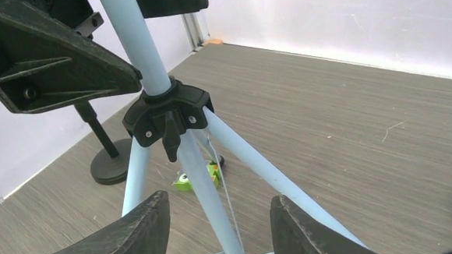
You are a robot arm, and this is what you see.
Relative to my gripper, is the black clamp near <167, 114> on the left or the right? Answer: left
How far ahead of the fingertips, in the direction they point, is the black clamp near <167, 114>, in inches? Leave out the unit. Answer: 3.3
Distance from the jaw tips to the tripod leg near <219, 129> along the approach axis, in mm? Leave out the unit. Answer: 95
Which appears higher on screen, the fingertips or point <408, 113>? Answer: Point <408, 113>
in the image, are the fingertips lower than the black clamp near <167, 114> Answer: Yes
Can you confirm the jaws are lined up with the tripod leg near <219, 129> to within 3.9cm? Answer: No
